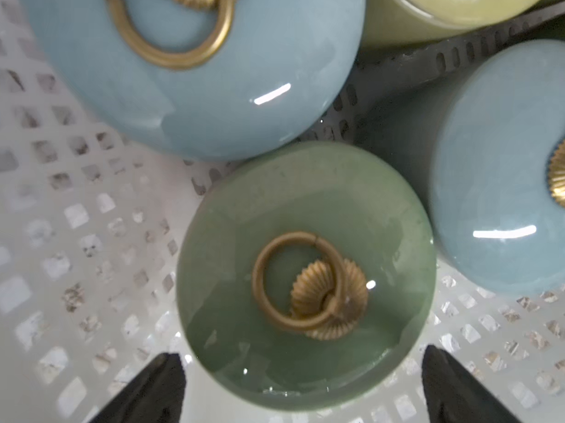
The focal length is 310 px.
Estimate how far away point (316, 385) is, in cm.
8.3
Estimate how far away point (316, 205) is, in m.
0.08
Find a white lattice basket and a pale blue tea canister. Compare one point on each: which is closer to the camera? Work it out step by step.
White lattice basket: pixel (28, 216), depth ≈ 8.5 cm
Pale blue tea canister: pixel (196, 11), depth ≈ 6.2 cm
Depths: 6.2 < 8.5
Closer to the camera: pale blue tea canister
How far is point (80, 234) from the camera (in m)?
0.10
